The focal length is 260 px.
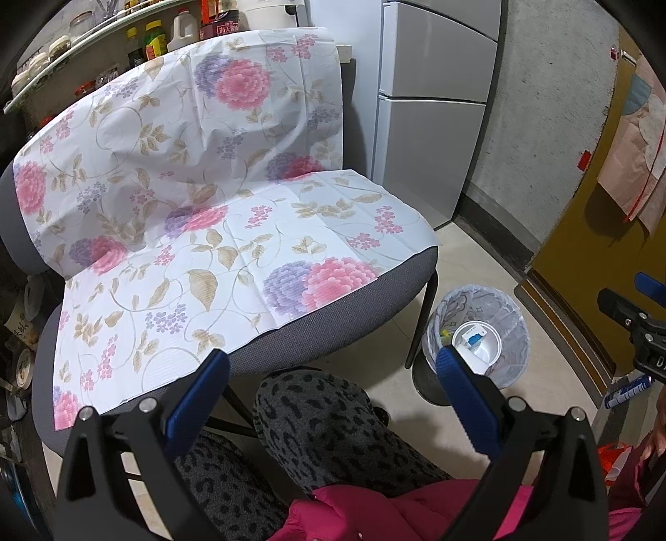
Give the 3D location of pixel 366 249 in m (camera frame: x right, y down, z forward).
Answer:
(0.051, -0.047, 0.380)

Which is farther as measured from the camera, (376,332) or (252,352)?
(376,332)

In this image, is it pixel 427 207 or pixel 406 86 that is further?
pixel 427 207

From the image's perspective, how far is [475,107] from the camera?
63.0cm

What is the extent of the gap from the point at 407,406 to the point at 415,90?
0.87 m

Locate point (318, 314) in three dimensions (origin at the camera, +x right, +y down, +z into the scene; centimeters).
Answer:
(-1.8, 4.2, 31.8)

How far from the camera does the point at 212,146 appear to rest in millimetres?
409

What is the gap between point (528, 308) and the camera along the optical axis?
2.765ft

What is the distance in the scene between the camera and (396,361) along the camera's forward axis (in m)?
0.75

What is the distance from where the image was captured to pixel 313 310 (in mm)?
319

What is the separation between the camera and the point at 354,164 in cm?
75.2

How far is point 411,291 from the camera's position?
0.35 m

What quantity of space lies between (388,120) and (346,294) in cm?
47.8

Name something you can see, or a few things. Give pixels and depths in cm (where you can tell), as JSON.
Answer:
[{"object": "floral sheet", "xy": [200, 217], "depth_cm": 46.3}, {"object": "clear liner", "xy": [500, 304]}]

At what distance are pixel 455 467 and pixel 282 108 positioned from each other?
1.01 metres

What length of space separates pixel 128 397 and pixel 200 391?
291 mm

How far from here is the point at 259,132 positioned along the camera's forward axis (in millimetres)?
440

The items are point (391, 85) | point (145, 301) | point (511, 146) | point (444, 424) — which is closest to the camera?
point (145, 301)
